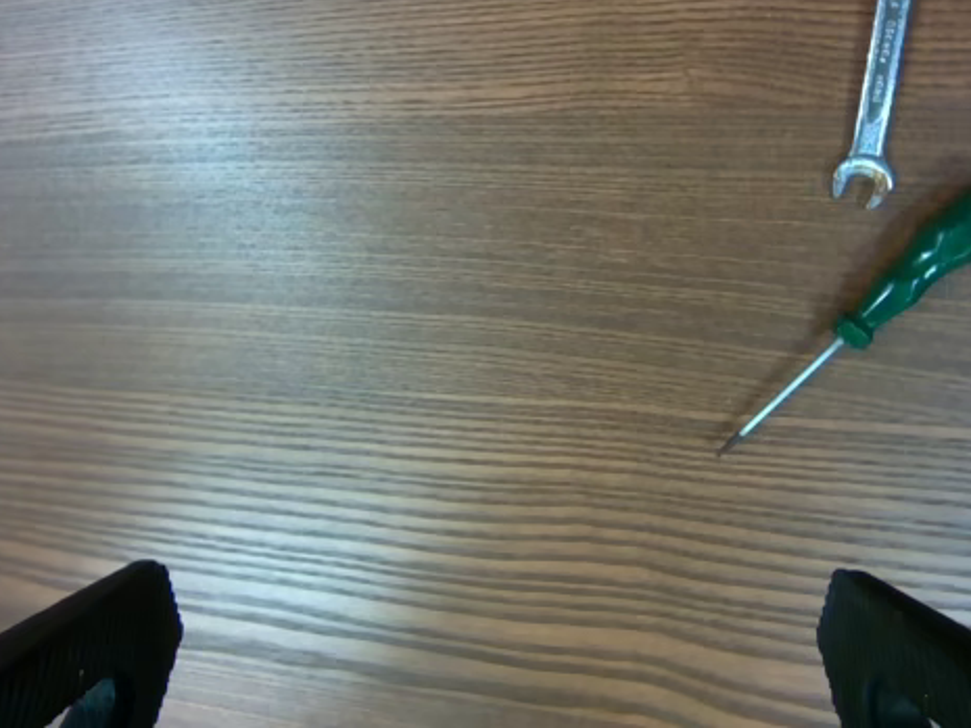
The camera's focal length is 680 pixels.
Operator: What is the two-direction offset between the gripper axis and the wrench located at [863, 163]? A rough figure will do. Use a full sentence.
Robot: To line the gripper up with the wrench located at [863, 163] in its own frame, it should move 13 cm right and 3 cm up.
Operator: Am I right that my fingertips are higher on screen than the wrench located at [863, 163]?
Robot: No.
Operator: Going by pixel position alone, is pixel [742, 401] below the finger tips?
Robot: No.
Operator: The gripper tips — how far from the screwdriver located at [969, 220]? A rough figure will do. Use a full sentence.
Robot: Measured from the fingertips, the screwdriver located at [969, 220] is 22 cm away.
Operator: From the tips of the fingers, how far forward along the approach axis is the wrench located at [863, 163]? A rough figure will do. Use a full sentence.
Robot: The wrench located at [863, 163] lies ahead of the gripper tips, along the gripper axis, by 18 cm.
